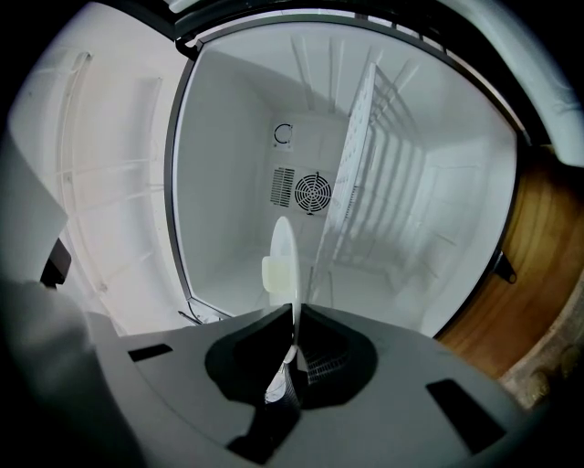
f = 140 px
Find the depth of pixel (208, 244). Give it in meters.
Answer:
0.249 m
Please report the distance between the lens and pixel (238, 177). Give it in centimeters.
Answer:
27.3 cm
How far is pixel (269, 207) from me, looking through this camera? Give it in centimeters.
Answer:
33.4 cm
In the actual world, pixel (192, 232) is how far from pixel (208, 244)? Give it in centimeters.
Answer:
4.4 cm
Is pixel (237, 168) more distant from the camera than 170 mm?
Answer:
Yes
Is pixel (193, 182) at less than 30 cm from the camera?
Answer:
Yes
